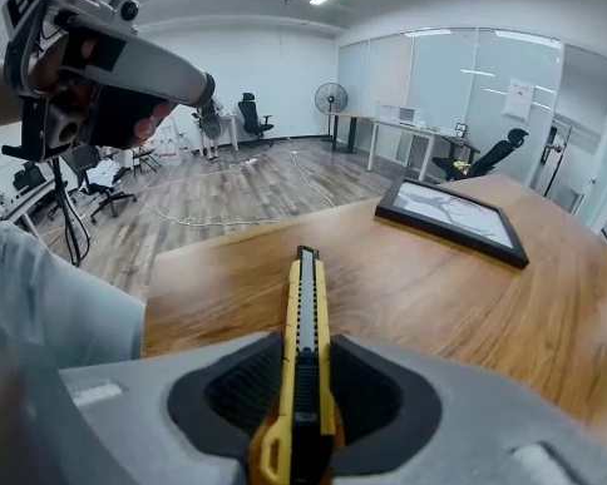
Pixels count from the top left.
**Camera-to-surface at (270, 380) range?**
8.5 cm

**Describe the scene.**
A gripper with black pads holds a yellow and black utility knife over a wooden table, where a black picture frame also lies. Behind it is an office-like room with a grey wood-look floor, office chairs, desks, a standing fan and glass partitions. Another hand-held or robotic device is partly visible at the upper left.

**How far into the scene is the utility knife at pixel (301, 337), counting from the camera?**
11.1 cm

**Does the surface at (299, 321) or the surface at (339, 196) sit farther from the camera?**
the surface at (339, 196)

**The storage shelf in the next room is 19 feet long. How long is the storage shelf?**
19 feet

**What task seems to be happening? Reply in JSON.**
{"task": "picking up or placing a utility knife at a wooden table"}

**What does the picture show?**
A gripper holding a yellow utility knife over a wooden table in an office-like room.

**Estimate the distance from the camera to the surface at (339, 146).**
409.0 cm

